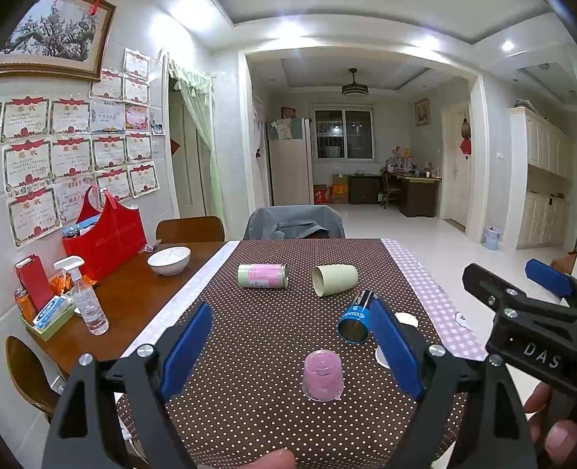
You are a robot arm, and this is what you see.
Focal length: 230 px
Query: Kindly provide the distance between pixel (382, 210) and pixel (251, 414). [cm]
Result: Roughly 439.7 centimeters in a straight line.
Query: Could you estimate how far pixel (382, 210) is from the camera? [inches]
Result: That's 164.8 inches.
